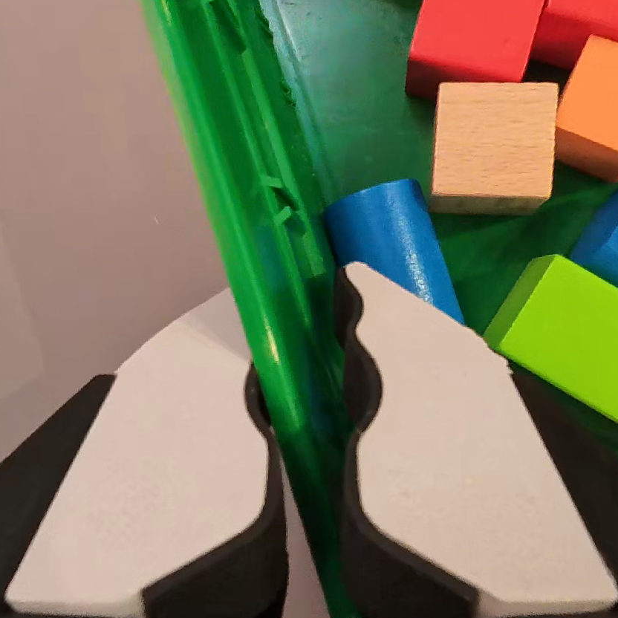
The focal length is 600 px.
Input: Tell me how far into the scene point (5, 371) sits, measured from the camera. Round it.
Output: Approx. 8 in.
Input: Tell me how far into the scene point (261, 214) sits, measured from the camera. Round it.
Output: Approx. 4 in.
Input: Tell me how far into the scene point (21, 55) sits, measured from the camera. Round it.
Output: Approx. 8 in.
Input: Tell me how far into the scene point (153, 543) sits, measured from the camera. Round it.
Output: Approx. 3 in.
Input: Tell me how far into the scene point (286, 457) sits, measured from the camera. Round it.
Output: Approx. 4 in.
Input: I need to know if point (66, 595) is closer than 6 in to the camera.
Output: Yes.
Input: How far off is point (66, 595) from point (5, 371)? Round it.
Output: Approx. 7 in.
